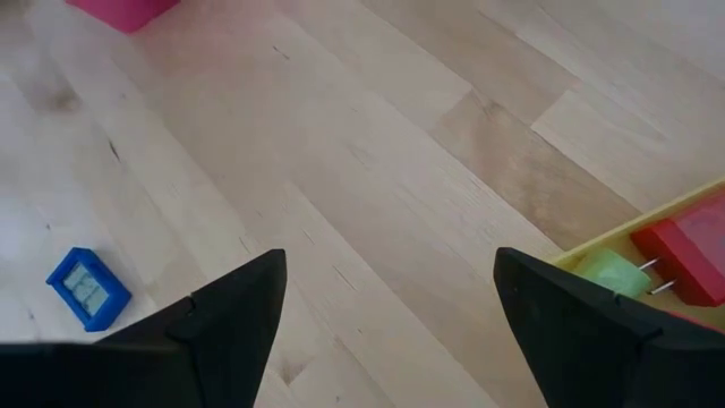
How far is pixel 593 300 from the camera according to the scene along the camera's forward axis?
71 mm

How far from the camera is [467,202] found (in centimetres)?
24.2

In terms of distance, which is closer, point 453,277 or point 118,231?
point 453,277

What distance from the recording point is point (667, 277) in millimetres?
197

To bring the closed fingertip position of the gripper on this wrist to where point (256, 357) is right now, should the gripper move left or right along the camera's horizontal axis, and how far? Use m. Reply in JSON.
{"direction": "left", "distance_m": 0.035}

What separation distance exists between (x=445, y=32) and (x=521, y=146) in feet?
0.343

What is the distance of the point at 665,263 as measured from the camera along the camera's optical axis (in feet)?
0.633

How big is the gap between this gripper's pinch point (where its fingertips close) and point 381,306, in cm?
13.9

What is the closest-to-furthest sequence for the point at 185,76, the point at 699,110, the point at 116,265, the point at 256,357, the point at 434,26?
the point at 256,357 < the point at 699,110 < the point at 434,26 < the point at 116,265 < the point at 185,76

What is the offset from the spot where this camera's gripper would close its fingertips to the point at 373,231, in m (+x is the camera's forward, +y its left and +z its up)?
(0.143, 0.003, 0.000)

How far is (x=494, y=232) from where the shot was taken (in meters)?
0.233

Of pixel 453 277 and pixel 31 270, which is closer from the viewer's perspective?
pixel 453 277

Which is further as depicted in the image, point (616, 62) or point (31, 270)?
point (31, 270)

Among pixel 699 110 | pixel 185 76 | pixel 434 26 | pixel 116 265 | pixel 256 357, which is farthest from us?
pixel 185 76

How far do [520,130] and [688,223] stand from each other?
10.2cm

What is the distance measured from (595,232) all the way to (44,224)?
43.4 centimetres

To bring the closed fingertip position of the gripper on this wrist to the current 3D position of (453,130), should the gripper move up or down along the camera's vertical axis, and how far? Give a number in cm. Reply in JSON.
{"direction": "up", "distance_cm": 7.0}

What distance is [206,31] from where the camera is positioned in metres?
0.329

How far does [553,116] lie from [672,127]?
67 millimetres

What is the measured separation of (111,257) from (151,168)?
7.9 cm

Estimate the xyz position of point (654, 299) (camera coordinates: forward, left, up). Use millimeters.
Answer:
(203, -162, -53)

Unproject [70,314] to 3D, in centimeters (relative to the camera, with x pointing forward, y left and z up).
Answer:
(29.5, 23.6, -8.9)

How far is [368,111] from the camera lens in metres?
0.273

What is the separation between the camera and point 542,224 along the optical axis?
22.8 cm

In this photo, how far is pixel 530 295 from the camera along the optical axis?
8.8 cm

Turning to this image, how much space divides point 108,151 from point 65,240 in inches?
3.33

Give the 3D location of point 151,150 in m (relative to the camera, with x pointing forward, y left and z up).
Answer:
(0.313, 0.180, 0.047)
